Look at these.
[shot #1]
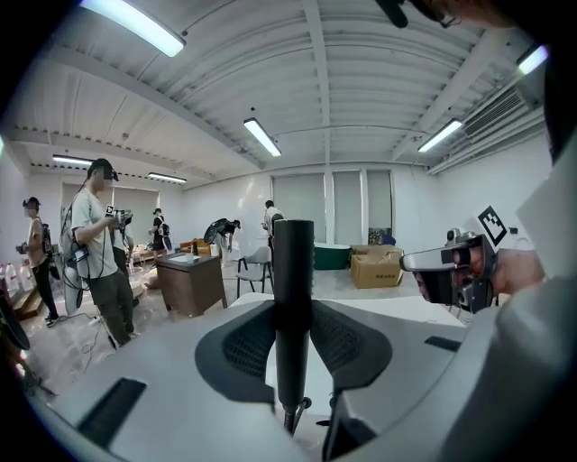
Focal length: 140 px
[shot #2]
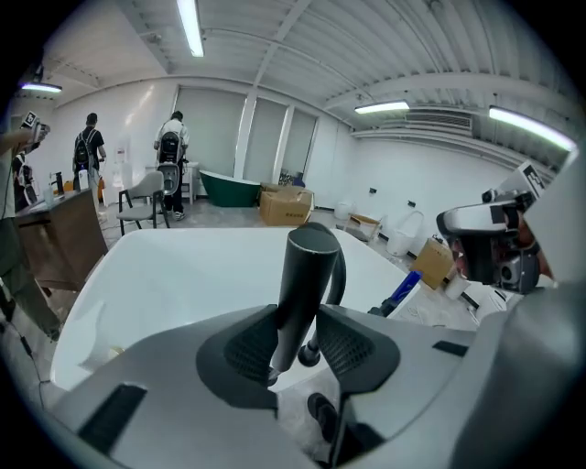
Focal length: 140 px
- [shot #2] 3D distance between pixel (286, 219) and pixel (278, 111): 2.8 metres
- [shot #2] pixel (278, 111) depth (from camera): 2.7 metres
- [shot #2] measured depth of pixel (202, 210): 2.3 metres
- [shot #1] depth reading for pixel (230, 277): 2.8 metres
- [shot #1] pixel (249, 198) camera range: 4.1 metres
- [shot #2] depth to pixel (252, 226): 2.2 metres
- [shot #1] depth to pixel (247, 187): 4.1 metres
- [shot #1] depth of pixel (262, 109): 1.7 metres
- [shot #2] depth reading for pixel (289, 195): 2.4 metres
